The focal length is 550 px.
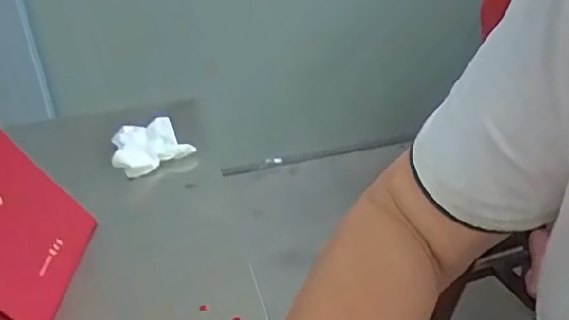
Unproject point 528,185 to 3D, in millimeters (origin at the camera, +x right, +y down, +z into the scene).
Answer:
(124, 13, 280)

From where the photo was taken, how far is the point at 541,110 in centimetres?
26.0

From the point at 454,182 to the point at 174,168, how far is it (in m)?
0.34

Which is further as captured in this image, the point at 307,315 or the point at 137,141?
the point at 137,141

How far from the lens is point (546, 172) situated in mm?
271

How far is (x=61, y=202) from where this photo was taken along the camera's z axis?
0.47 metres

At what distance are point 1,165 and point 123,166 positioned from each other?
0.444 ft

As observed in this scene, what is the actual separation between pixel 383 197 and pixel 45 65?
747mm

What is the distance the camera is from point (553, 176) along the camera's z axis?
0.27m

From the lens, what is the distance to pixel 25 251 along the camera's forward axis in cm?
49.1

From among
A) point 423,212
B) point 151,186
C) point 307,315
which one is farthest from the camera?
point 151,186

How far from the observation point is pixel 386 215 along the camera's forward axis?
0.32 m

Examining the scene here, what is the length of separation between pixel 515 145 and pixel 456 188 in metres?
0.04

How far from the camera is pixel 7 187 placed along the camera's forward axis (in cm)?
43.5

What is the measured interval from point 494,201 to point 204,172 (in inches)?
13.51

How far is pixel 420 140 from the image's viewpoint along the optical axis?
32.3cm

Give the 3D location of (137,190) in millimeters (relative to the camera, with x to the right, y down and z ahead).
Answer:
(-146, 31, 547)

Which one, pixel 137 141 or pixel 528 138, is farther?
pixel 137 141

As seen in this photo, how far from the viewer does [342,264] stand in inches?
11.61

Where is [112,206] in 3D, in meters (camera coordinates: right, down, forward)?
(-0.161, 0.044, 0.516)

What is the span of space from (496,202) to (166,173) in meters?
0.36

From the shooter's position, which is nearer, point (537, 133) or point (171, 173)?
point (537, 133)

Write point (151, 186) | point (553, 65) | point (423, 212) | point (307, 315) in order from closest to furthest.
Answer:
point (553, 65) < point (307, 315) < point (423, 212) < point (151, 186)
